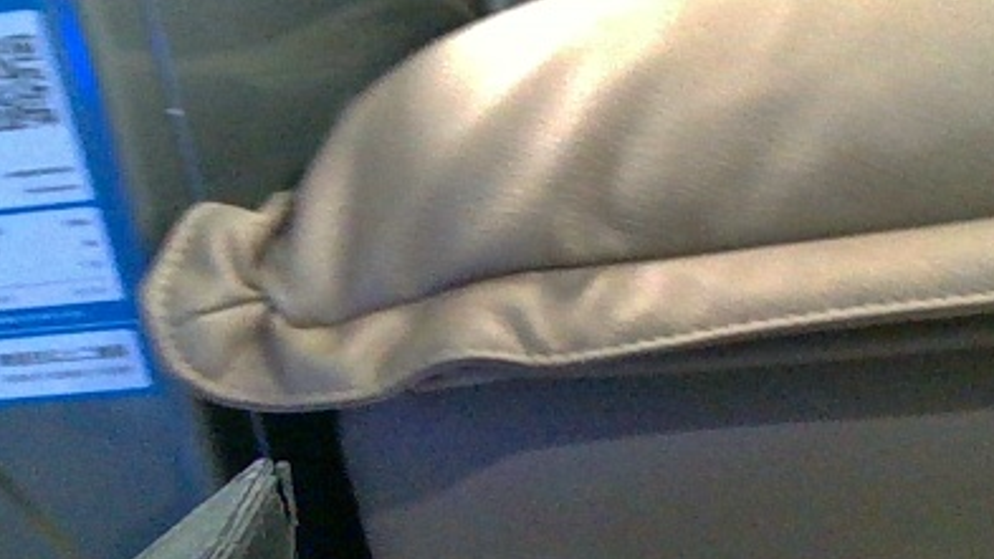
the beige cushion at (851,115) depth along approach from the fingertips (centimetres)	18.7
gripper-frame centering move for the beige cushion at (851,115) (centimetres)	right: 6.2; down: 3.8
